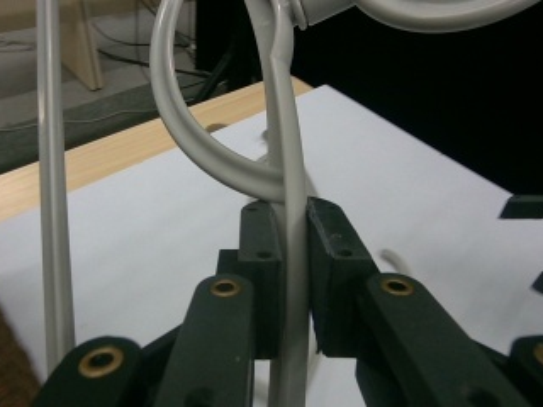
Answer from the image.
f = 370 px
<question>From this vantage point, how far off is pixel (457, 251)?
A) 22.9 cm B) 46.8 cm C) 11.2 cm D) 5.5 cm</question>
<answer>B) 46.8 cm</answer>
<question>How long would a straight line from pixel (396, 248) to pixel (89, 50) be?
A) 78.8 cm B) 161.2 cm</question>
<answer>B) 161.2 cm</answer>
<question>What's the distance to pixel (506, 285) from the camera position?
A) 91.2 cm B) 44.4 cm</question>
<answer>B) 44.4 cm</answer>
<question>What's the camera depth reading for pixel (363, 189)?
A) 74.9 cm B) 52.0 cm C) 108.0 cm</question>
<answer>B) 52.0 cm</answer>
